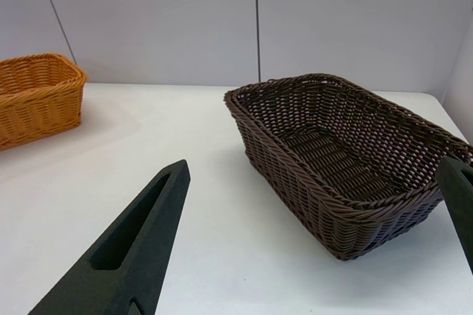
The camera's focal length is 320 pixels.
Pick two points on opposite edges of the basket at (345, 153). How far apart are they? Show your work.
Physical span ≈ 19.0 cm
Opposite edges: (279, 197), (387, 100)
Span in pixels = √((387 − 279)² + (197 − 100)²) = 145 px
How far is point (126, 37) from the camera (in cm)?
62.8
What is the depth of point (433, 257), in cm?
33.2
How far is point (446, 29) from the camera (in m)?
0.573
